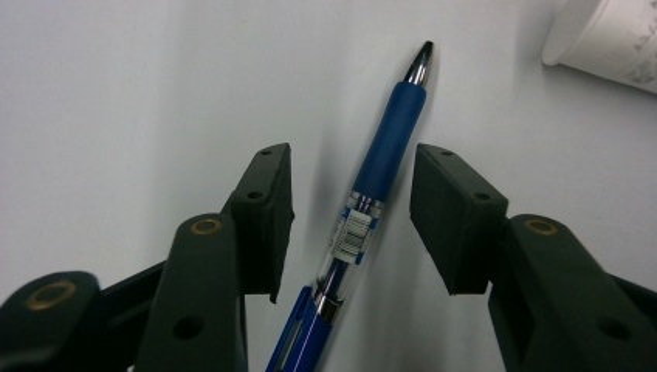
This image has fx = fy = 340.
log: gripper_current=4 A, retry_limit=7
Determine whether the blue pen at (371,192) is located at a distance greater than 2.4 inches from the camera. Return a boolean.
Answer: true
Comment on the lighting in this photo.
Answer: The lighting is soft and rather dim, with faint shadows on the pale surface.
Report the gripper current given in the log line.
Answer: The gripper current is 4 A.
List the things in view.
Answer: Blue pen, dark gripper jaws, white rounded object, pale surface
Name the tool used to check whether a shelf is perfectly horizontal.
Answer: A spirit level
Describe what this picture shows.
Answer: A blue retractable pen lies on a pale surface between two dark gripper jaws, with part of a white rounded object in the top right corner.
